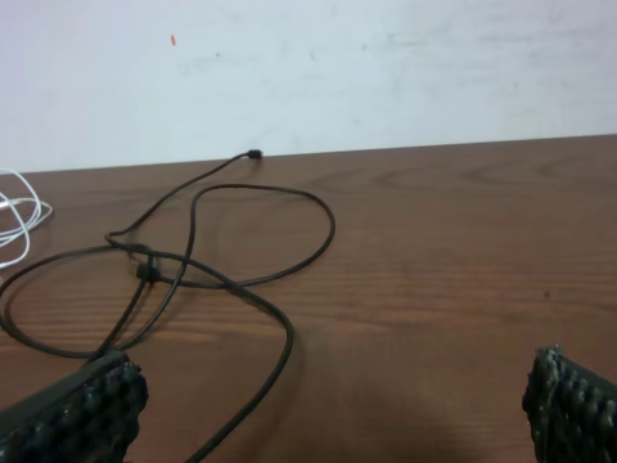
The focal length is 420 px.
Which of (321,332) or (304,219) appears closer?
(321,332)

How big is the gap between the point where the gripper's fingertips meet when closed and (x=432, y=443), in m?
0.18

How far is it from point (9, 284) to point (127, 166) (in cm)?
27.7

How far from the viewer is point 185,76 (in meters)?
0.57

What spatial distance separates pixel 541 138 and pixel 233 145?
45.3 cm

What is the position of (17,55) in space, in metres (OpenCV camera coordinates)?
(-0.377, -0.228, 0.565)

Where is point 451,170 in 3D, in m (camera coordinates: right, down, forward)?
(0.185, -0.079, 0.526)

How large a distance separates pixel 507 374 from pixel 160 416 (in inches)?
9.14

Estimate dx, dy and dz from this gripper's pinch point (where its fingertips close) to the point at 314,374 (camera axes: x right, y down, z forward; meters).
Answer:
(-0.002, 0.066, 0.197)

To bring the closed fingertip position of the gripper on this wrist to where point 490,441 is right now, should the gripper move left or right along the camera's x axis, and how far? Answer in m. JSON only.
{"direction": "right", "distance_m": 0.101}

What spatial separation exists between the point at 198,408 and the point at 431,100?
0.48 metres

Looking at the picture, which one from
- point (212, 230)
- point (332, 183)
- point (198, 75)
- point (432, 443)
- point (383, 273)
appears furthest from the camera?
point (198, 75)

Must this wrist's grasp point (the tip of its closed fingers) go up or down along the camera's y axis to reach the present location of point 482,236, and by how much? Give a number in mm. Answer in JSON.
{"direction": "up", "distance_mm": 29}

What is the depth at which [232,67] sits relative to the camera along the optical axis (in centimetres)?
55.9

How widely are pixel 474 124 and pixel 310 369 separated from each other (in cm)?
45.1

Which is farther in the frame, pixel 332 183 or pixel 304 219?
pixel 332 183

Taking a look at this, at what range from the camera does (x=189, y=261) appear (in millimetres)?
392

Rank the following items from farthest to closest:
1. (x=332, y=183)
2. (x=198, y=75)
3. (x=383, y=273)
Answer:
(x=198, y=75), (x=332, y=183), (x=383, y=273)

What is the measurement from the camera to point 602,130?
0.58 m

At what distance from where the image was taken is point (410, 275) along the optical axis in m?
0.37

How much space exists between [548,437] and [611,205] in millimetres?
438

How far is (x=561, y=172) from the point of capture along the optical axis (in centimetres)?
49.0

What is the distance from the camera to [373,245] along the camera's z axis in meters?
0.41

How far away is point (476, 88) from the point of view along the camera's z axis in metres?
0.56

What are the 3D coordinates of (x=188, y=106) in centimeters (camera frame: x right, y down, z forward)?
(-16.5, -17.4, 59.0)

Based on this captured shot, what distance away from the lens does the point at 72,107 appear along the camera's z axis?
0.60 metres

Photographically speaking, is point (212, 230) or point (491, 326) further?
point (212, 230)
